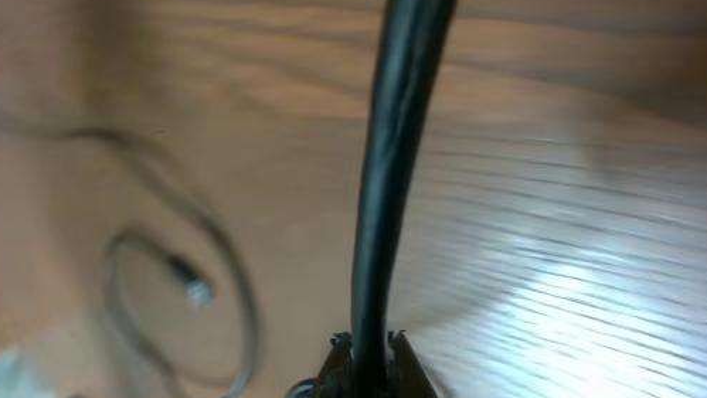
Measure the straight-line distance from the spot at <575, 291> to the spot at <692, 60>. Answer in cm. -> 6.9 centimeters
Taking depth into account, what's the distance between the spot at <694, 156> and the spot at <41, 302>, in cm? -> 68.3 centimeters
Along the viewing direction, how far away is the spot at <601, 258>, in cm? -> 13.0 centimeters
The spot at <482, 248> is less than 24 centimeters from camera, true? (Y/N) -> Y
